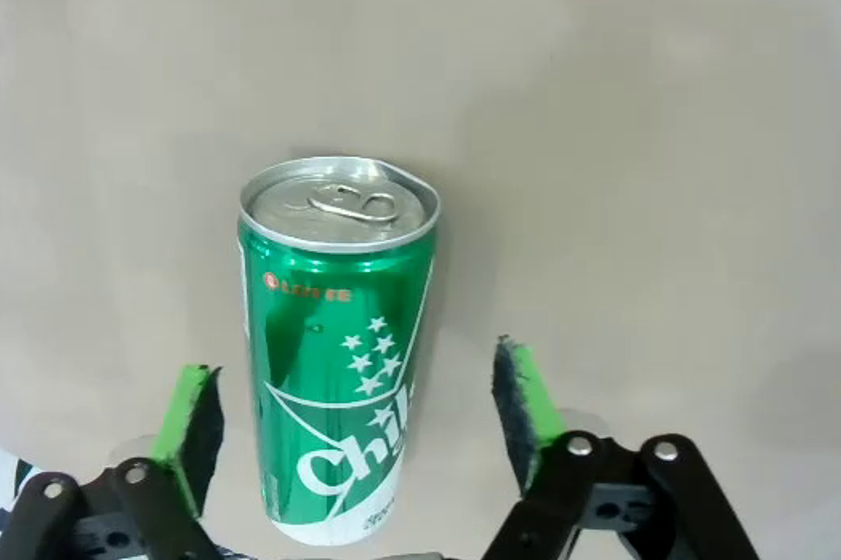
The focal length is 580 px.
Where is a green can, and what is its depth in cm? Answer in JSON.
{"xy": [338, 231], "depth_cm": 14.2}
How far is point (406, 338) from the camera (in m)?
0.155
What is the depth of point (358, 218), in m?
0.148
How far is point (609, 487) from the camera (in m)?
0.091
